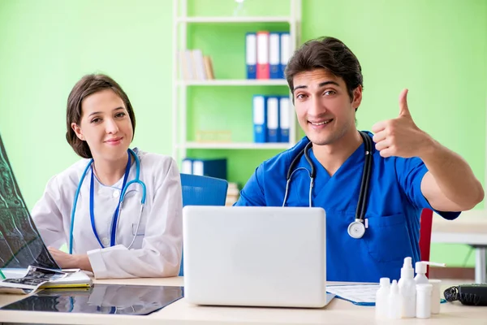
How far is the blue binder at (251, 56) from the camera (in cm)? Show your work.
Opposite edges: (250, 32), (250, 79)
Real size ≈ 26.6 cm
Apparent size = 79 - 32 = 47 px
Focal length ≈ 1030 px
Depth = focal length × real size / apparent size = 1030 × 26.6 / 47 = 582.9 cm
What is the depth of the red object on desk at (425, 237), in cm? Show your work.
Opposite edges: (427, 208), (423, 260)
Real size ≈ 16.1 cm
Apparent size = √((427 - 423)² + (260 - 208)²) = 52 px
Depth = focal length × real size / apparent size = 1030 × 16.1 / 52 = 318.9 cm
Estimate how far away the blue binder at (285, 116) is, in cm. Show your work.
Opposite edges: (284, 96), (284, 142)
Real size ≈ 26.1 cm
Apparent size = 142 - 96 = 46 px
Depth = focal length × real size / apparent size = 1030 × 26.1 / 46 = 584.4 cm
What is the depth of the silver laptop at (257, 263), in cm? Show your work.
Opposite edges: (183, 256), (326, 256)
Real size ≈ 33.8 cm
Apparent size = 326 - 183 = 143 px
Depth = focal length × real size / apparent size = 1030 × 33.8 / 143 = 243.5 cm
